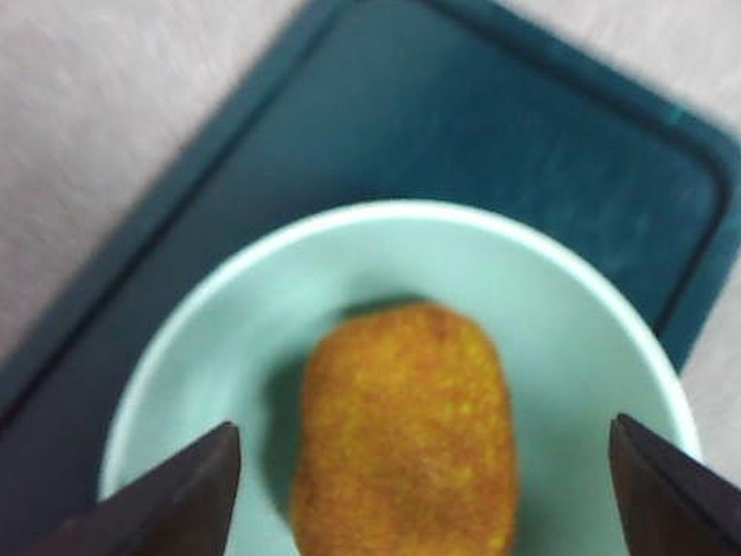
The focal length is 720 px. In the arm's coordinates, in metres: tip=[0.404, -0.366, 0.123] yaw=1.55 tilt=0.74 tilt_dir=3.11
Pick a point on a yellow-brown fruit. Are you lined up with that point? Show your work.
Yellow-brown fruit: pixel (408, 451)
Where the gripper would land if it went straight down: (431, 466)
Error right in the image ≈ -0.005 m
Error up in the image ≈ 0.003 m
Image right, in the arm's axes = (cos(yaw), sin(yaw)) = (cos(1.55), sin(1.55)) = (0.021, 1.000)
Image up, in the arm's axes = (-sin(yaw), cos(yaw)) = (-1.000, 0.021)
Move = error right * image right + error up * image up = -0.005 * (0.021, 1.000) + 0.003 * (-1.000, 0.021) = (-0.003, -0.005) m
Goal = tip + move = (0.404, -0.366) + (-0.003, -0.005) = (0.401, -0.371) m
Length of the move = sqrt((-0.003)^2 + (-0.005)^2) = 0.006 m
Lined up (within 0.02 m)? 0.006 < 0.02, so yes
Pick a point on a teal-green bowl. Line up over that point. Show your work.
Teal-green bowl: pixel (215, 336)
Where the gripper would land if it went straight down: (431, 466)
Error right in the image ≈ -0.051 m
Error up in the image ≈ 0.030 m
Image right, in the arm's axes = (cos(yaw), sin(yaw)) = (cos(1.55), sin(1.55)) = (0.021, 1.000)
Image up, in the arm's axes = (-sin(yaw), cos(yaw)) = (-1.000, 0.021)
Move = error right * image right + error up * image up = -0.051 * (0.021, 1.000) + 0.030 * (-1.000, 0.021) = (-0.031, -0.050) m
Goal = tip + move = (0.404, -0.366) + (-0.031, -0.050) = (0.373, -0.416) m
Length of the move = sqrt((-0.031)^2 + (-0.050)^2) = 0.059 m
Lined up already (within 0.02 m)? 0.059 >= 0.02, so no
